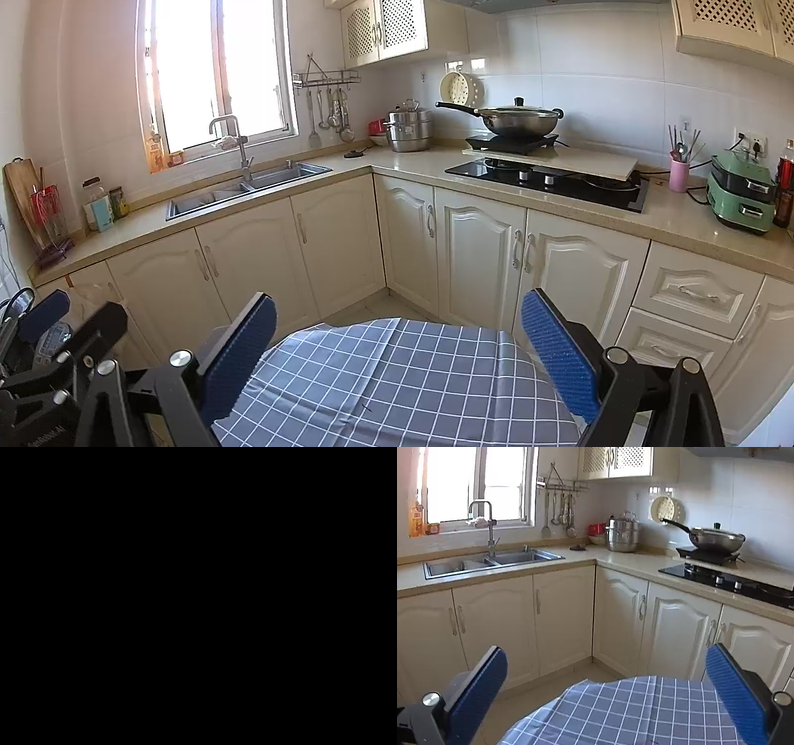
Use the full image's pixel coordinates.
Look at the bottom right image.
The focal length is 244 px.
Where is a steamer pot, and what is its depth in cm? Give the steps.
Position in the image: (623, 534)
Endpoints: (605, 531), (640, 531)
Apparent size = 640 - 605 = 35 px
Physical size ≈ 25.8 cm
Depth = focal length × physical size / apparent size = 244 × 25.8 / 35 = 179.9 cm
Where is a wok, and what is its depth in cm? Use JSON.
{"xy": [715, 541], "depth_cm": 116.0}
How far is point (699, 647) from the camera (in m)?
1.064
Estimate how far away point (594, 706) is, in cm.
46.1
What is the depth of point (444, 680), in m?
0.967
